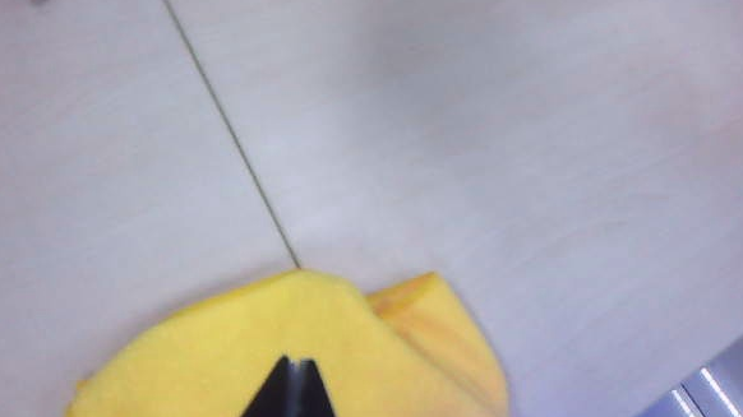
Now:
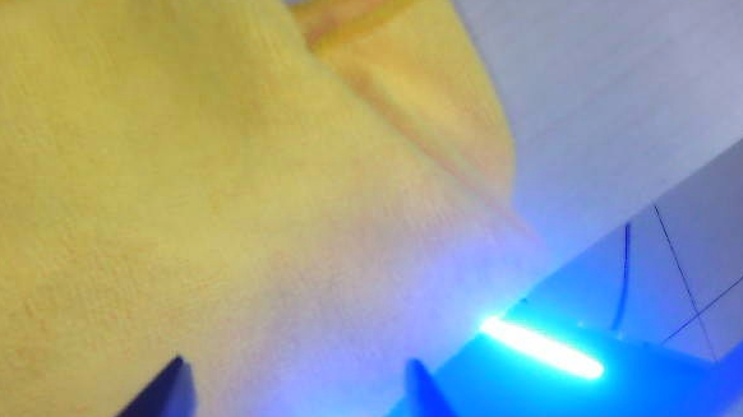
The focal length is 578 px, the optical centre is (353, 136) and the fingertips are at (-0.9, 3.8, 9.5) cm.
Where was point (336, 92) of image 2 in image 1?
[393, 343]
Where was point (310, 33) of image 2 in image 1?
[376, 310]
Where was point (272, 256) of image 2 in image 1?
out of view
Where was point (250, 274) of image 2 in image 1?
out of view
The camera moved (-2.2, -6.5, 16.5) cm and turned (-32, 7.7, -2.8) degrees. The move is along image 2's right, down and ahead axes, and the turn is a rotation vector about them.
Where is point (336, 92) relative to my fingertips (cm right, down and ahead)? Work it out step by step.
Match in image 1: (393, 343)
Lens distortion: small
Corrected for the turn = (393, 343) rotated by (32, -7.7, 2.8) degrees = (311, 9)
Disparity in y = 9 - 92 = -83 px
Pixels from centre = 9 - 136 = -127 px
Depth = (focal length * move down - pixels from centre * move ahead) / disparity = (578 * (-6.5) - (-127) * 16.5) / (-83) = (-3757 - (-2095.5)) / (-83) = -1661.5 / (-83) = 20.0 cm
Right of the camera = (x - centre x) * depth / focal length = (336 - 353) * 20.0 / 578 = -0.6 cm
Down from the camera = (y - centre y) * depth / focal length = (92 - 136) * 20.0 / 578 = -1.5 cm
From the fingertips = (right, down, depth) - fingertips = (-0.6, -1.5, 20.0) - (-0.9, 3.8, 9.5) = (0.3, -5.3, 10.5) cm
Is that point where the fingertips would close? no
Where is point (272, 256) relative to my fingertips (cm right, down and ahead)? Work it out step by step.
Match in image 1: out of view, so can't triangulate
Depth ~ 19.0 cm
Right of the camera = (x - centre x) * depth / focal length = (272 - 353) * 19.0 / 578 = -2.7 cm
Down from the camera = (y - centre y) * depth / focal length = (256 - 136) * 19.0 / 578 = 3.9 cm
From the fingertips = (right, down, depth) - fingertips = (-2.7, 3.9, 19.0) - (-0.9, 3.8, 9.5) = (-1.8, 0.1, 9.5) cm
Is that point where the fingertips would close? no
